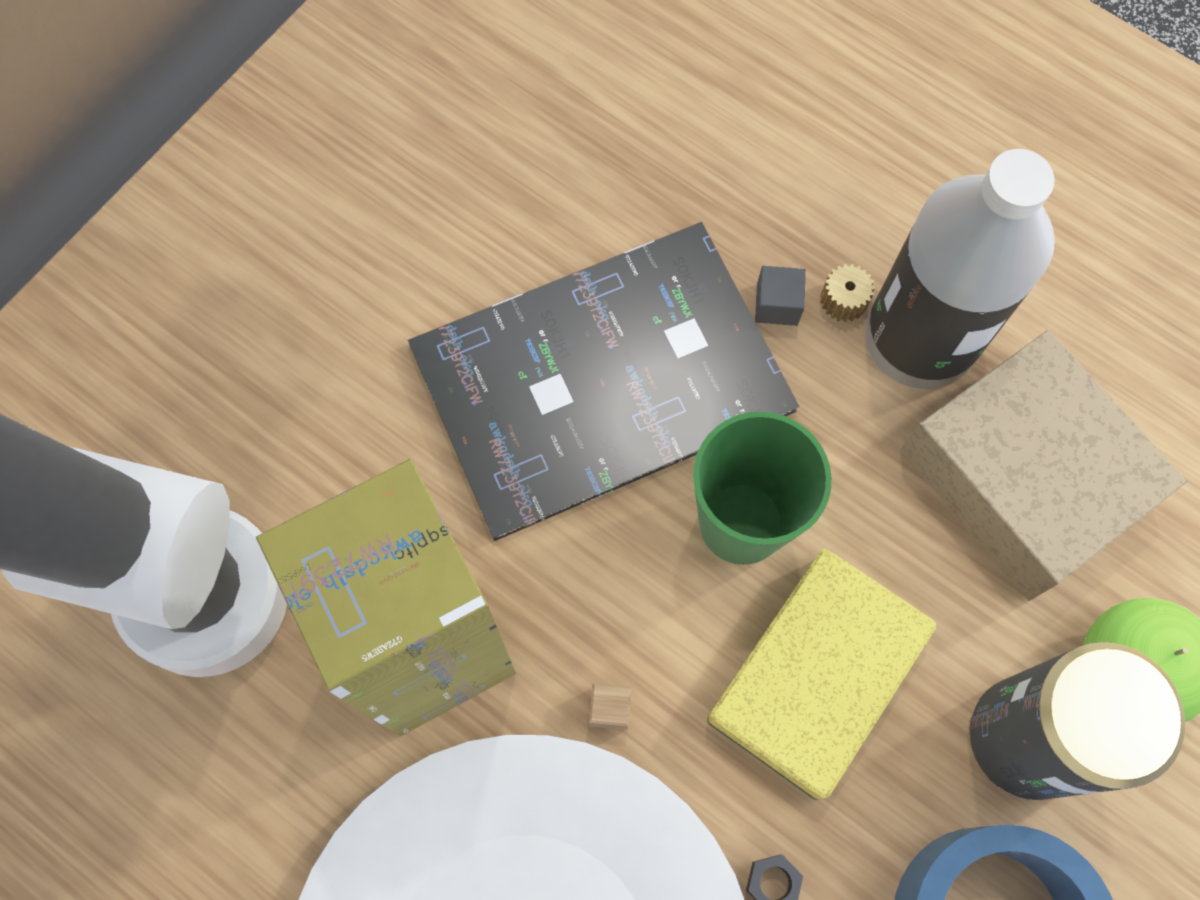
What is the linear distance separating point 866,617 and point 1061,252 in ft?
0.900

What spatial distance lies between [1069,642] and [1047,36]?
401 millimetres

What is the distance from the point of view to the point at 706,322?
0.752m

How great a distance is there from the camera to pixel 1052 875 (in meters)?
0.640

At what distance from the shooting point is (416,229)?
78.0cm

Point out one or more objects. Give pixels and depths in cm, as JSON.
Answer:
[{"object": "box", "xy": [1040, 465], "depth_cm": 68.4}, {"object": "bottle", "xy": [963, 271], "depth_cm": 62.1}]

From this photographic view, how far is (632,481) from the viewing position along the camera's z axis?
0.729 meters

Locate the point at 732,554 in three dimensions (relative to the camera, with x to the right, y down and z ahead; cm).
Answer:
(7.2, 5.7, 68.1)

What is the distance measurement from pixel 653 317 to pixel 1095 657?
0.316m

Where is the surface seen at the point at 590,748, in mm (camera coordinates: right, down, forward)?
(-5, 159, 669)

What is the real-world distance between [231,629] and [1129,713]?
0.448 m

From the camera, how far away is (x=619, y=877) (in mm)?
659

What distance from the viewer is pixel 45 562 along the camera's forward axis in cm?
47.6

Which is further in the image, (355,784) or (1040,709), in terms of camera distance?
(355,784)

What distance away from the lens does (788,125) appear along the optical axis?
80.5cm

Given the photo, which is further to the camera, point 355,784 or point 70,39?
point 70,39

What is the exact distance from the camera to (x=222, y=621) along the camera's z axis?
2.193ft

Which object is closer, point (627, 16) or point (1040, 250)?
point (1040, 250)
